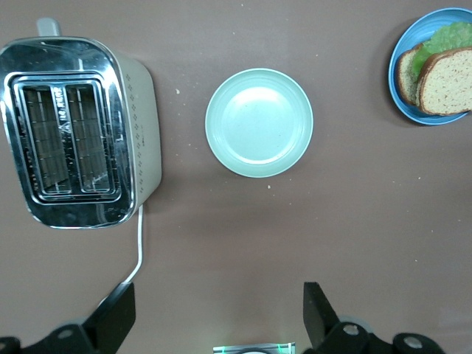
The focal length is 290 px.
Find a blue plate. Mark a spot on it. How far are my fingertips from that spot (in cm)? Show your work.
Where the fingertips would meet: pixel (220, 288), depth ≈ 16.4 cm
Blue plate: pixel (259, 113), depth ≈ 53.5 cm
Forward = object depth − fingertip depth = 53.5 − 16.4 = 37.1 cm
Right of the fingertips ≈ 5.1 cm
Down from the fingertips ≈ -18.6 cm
Distance = √(forward² + right² + down²) = √(37.1² + 5.1² + (-18.6)²) = 41.8 cm
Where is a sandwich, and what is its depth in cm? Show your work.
Position in the image: (433, 74)
Edge pixels: (434, 34), (434, 114)
Size in the image = 114 − 34 = 80 px
Physical size ≈ 13.8 cm
Distance from the camera = focal length × physical size / size in the image = 290 × 13.8 / 80 = 50.0 cm
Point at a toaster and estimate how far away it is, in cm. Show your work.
Position in the image: (77, 99)
Edge pixels: (70, 37), (92, 228)
Size in the image = √((92 − 70)² + (228 − 37)²) = 192 px
Physical size ≈ 24.4 cm
Distance from the camera = focal length × physical size / size in the image = 290 × 24.4 / 192 = 36.9 cm
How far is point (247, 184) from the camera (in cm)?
57.5
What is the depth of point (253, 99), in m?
0.528
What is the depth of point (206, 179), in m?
0.570
